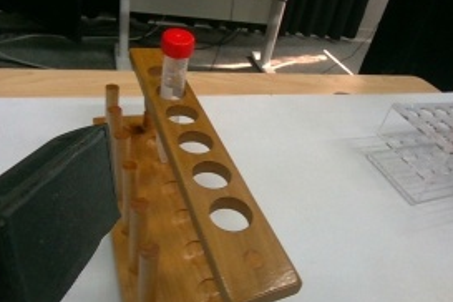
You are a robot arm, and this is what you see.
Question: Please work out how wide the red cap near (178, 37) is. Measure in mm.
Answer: 20

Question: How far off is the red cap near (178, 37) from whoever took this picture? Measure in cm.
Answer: 23.6

